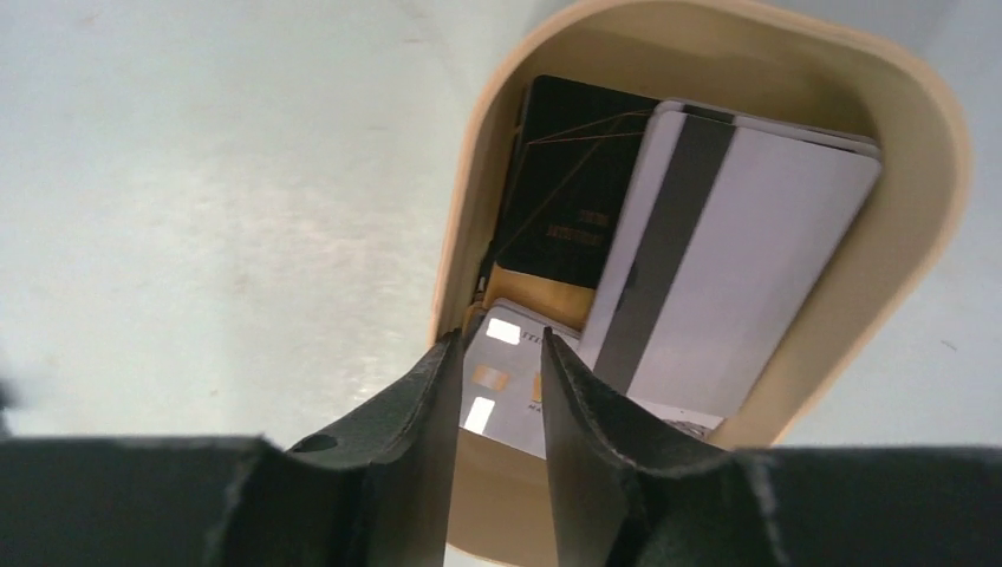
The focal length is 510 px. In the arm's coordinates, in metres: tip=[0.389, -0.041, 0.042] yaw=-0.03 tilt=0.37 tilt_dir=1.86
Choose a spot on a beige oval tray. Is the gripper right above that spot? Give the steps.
Beige oval tray: at (462, 248)
Where the gripper would land: (504, 318)
Error right in the picture ≈ -0.011 m
Error up in the picture ≈ 0.028 m
Picture right, in the arm's axes = (cos(yaw), sin(yaw)) = (cos(-0.03), sin(-0.03)) = (1.000, -0.030)
Picture up, in the arm's axes = (-sin(yaw), cos(yaw)) = (0.030, 1.000)
Move = error right × picture right + error up × picture up = -0.011 × (1.000, -0.030) + 0.028 × (0.030, 1.000) = (-0.010, 0.028) m
Goal = tip + move = (0.389, -0.041) + (-0.010, 0.028) = (0.379, -0.013) m
Distance to move = √((-0.010)² + 0.028²) = 0.030 m
Lined up (within 0.02 m)? 0.030 ≥ 0.02, so no
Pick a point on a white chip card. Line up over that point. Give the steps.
White chip card: at (502, 396)
Where the gripper would land: (504, 318)
Error right in the picture ≈ 0.000 m
Error up in the picture ≈ -0.030 m
Picture right, in the arm's axes = (cos(yaw), sin(yaw)) = (cos(-0.03), sin(-0.03)) = (1.000, -0.030)
Picture up, in the arm's axes = (-sin(yaw), cos(yaw)) = (0.030, 1.000)
Move = error right × picture right + error up × picture up = 0.000 × (1.000, -0.030) + (-0.030) × (0.030, 1.000) = (-0.001, -0.030) m
Goal = tip + move = (0.389, -0.041) + (-0.001, -0.030) = (0.388, -0.071) m
Distance to move = √((-0.001)² + (-0.030)²) = 0.030 m
Lined up already (within 0.02 m)? 0.030 ≥ 0.02, so no
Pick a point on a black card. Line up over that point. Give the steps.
Black card: at (567, 177)
Where the gripper would land: (504, 318)
Error right in the picture ≈ 0.017 m
Error up in the picture ≈ 0.044 m
Picture right, in the arm's axes = (cos(yaw), sin(yaw)) = (cos(-0.03), sin(-0.03)) = (1.000, -0.030)
Picture up, in the arm's axes = (-sin(yaw), cos(yaw)) = (0.030, 1.000)
Move = error right × picture right + error up × picture up = 0.017 × (1.000, -0.030) + 0.044 × (0.030, 1.000) = (0.018, 0.043) m
Goal = tip + move = (0.389, -0.041) + (0.018, 0.043) = (0.407, 0.002) m
Distance to move = √(0.018² + 0.043²) = 0.047 m
Lined up already (within 0.02 m)? 0.047 ≥ 0.02, so no
